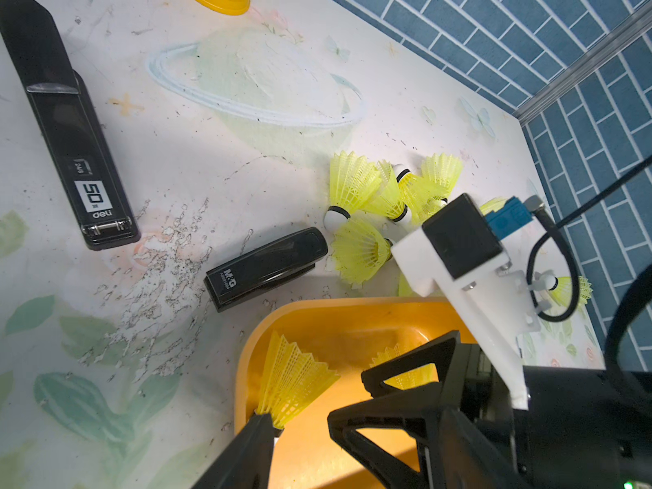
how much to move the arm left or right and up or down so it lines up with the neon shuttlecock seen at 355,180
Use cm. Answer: left by 0.1, up by 2.7
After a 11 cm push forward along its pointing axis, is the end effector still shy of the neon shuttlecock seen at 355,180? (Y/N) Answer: Y
